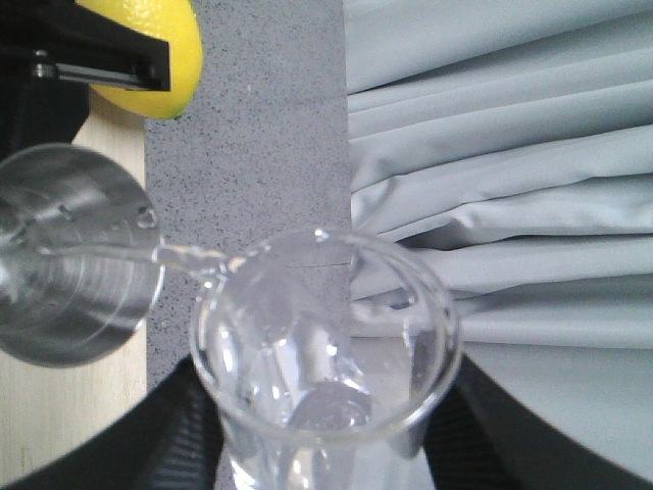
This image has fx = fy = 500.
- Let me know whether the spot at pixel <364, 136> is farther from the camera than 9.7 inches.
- yes
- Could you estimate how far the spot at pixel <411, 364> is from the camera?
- 0.133 meters
